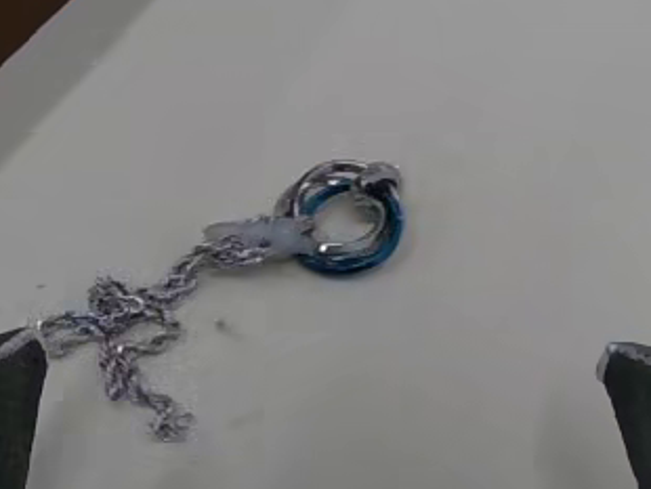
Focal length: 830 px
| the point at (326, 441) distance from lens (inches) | 4.7 |
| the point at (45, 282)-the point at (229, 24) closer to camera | point at (45, 282) |
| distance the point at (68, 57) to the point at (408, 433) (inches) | 4.9 |
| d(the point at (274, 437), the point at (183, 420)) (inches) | 0.6 |
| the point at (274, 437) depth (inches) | 4.8 |
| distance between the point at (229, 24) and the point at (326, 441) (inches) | 4.5 |
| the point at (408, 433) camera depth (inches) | 4.8 |
